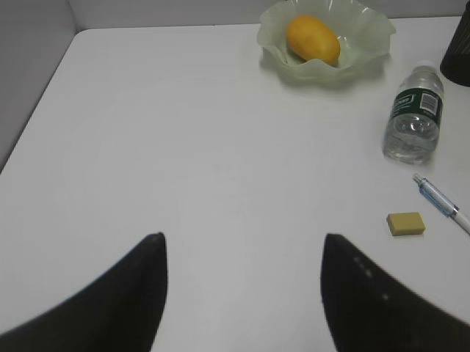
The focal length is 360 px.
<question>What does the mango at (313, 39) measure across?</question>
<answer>Best guess: 2.4 inches.</answer>
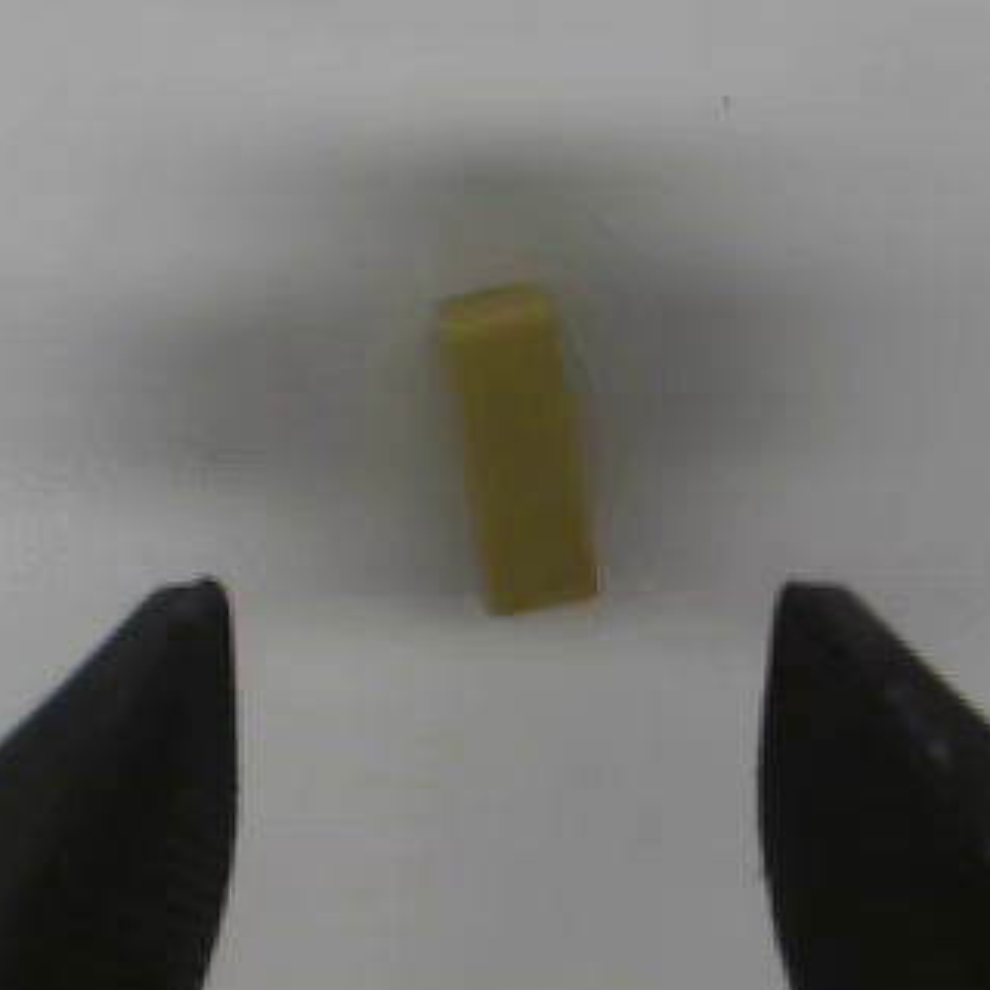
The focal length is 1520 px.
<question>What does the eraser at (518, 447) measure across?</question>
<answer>Best guess: 0.5 inches.</answer>
